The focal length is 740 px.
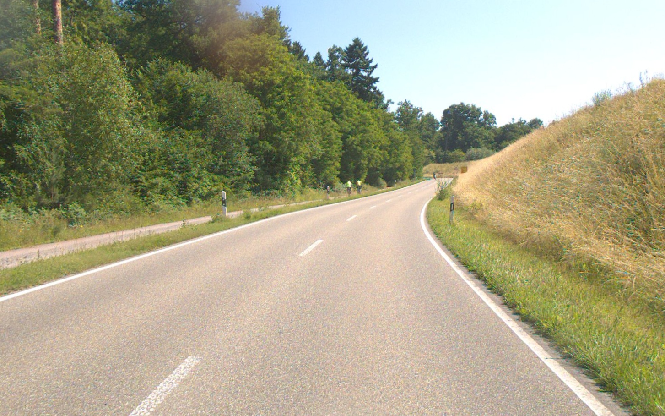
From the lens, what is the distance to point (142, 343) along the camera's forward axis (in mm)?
6978

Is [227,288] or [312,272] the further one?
[312,272]

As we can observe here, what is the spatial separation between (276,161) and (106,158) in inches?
1173

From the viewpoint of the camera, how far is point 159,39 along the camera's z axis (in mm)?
73714

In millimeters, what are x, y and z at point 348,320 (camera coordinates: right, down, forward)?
(180, 1175, 8119)

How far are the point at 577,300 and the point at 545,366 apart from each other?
3027 millimetres

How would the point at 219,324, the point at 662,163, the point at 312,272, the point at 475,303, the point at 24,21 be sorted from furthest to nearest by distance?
the point at 24,21, the point at 662,163, the point at 312,272, the point at 475,303, the point at 219,324

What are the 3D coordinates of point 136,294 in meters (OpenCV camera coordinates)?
(-2.55, 1.07, 9.82)

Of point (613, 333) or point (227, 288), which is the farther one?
point (227, 288)

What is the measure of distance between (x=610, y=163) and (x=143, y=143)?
70.1 ft

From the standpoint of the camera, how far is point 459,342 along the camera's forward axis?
7.09 m

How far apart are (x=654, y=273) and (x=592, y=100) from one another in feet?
87.3

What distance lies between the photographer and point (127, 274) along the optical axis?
38.1ft

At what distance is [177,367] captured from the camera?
20.1 feet

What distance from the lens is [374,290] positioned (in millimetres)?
10356

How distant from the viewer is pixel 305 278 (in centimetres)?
1163

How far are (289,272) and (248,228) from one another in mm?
10688

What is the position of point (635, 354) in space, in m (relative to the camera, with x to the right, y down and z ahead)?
(2.40, 1.11, 5.81)

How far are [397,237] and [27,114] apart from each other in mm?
15067

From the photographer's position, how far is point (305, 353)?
22.1 feet

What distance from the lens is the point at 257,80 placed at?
2191 inches

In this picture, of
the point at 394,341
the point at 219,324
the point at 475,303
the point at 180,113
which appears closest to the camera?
the point at 394,341

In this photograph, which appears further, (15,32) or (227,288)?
(15,32)
